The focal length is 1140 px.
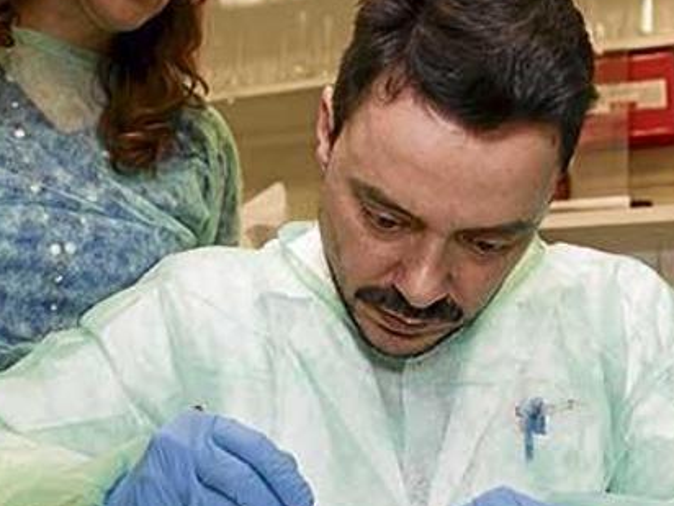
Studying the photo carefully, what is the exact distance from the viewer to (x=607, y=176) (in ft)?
7.80

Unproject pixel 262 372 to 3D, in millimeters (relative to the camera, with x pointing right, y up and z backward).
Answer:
(-83, -134, -1286)

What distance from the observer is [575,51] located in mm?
1280

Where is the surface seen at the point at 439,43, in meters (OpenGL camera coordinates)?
(0.11, 0.23, -1.25)

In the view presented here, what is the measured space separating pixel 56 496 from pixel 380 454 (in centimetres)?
36

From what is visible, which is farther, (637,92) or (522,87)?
(637,92)

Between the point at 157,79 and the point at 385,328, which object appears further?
the point at 157,79

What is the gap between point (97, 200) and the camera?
148cm

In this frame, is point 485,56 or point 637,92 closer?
point 485,56

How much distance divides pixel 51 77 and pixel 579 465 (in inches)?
33.1

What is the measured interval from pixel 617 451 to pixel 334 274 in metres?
0.38

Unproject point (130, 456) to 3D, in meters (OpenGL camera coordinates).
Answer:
(-0.19, -0.19, -1.07)

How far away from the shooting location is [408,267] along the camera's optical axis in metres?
1.21

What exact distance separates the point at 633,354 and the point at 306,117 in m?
1.48

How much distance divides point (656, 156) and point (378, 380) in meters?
1.43

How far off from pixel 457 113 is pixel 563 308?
0.30 m

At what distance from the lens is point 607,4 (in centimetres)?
247

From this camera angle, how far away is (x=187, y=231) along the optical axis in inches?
61.7

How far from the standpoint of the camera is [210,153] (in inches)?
64.7

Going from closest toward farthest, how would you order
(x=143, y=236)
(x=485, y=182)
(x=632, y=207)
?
1. (x=485, y=182)
2. (x=143, y=236)
3. (x=632, y=207)

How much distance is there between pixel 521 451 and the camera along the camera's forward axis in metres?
1.26

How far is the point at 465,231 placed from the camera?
1191 millimetres

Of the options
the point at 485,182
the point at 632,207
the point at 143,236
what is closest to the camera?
the point at 485,182
